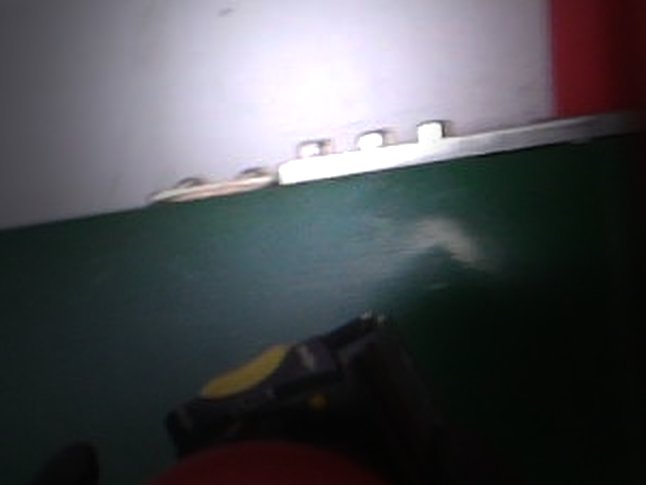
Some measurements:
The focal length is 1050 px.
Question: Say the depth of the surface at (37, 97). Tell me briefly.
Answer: 32.5 cm from the camera.

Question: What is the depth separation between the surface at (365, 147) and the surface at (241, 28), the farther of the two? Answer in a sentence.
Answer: The surface at (241, 28) is farther by 6.7 cm.

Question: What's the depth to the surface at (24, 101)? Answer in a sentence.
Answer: It's roughly 32.5 cm from the lens.

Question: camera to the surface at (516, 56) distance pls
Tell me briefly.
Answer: 29.9 cm, roughly.

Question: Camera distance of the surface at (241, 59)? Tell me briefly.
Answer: Roughly 31.4 cm.

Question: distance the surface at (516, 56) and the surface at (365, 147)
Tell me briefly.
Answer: Estimated: 7.4 cm.

